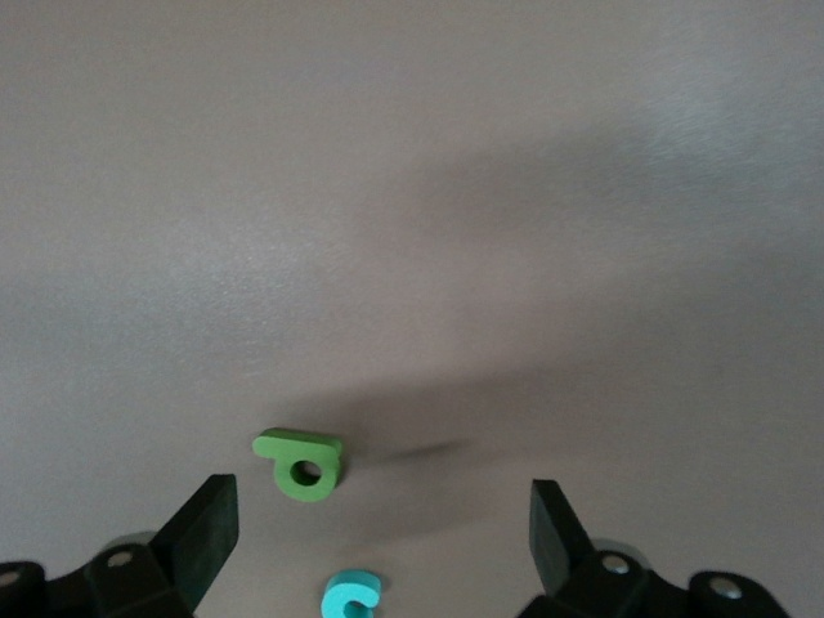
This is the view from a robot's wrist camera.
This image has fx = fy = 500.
- Q: in the tool frame, how should the end effector translate to align with the green letter at <303, 461>, in m? Use a full sentence.
- The gripper is lined up with the green letter at <303, 461> once it moves 0.034 m to the left and 0.002 m up.
